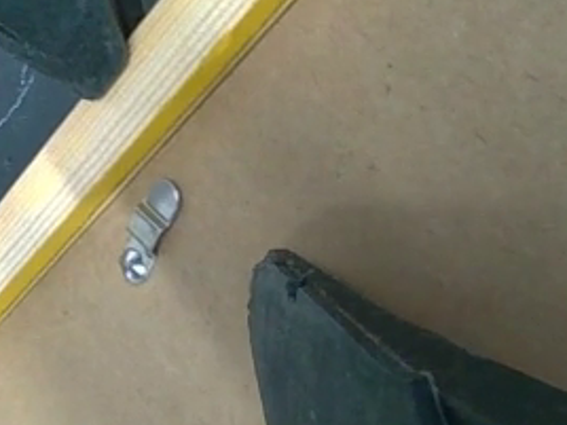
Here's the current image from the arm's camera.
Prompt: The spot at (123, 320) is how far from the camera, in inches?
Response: 7.2 in.

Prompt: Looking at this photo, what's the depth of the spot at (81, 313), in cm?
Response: 19.0 cm.

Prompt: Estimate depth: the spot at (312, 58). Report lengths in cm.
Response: 15.2 cm.

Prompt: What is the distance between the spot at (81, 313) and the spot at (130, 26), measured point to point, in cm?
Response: 6.3 cm.

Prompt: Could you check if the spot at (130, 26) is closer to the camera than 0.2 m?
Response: Yes.

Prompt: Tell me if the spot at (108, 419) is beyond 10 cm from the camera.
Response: Yes.

